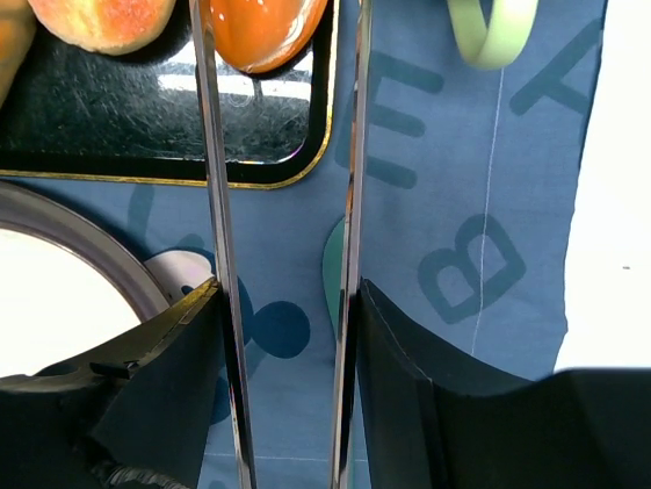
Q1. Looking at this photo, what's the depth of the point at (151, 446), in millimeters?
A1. 80 mm

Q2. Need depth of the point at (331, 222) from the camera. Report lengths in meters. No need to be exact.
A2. 0.24 m

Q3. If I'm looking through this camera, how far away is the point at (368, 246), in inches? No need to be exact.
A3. 9 in

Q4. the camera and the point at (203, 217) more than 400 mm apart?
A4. no

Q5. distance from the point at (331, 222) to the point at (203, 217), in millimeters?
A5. 65 mm

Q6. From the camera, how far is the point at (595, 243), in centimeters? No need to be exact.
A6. 25 cm

